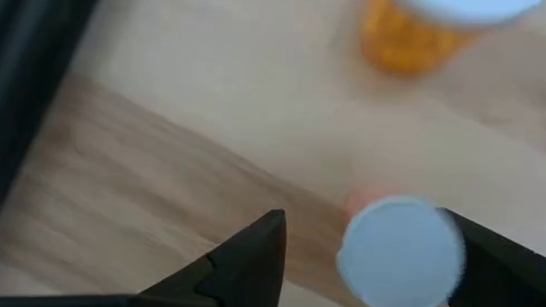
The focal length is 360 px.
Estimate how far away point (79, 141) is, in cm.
14.6
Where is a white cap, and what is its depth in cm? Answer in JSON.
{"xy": [401, 255], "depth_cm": 7.6}
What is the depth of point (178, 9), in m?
0.146
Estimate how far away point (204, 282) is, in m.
0.063
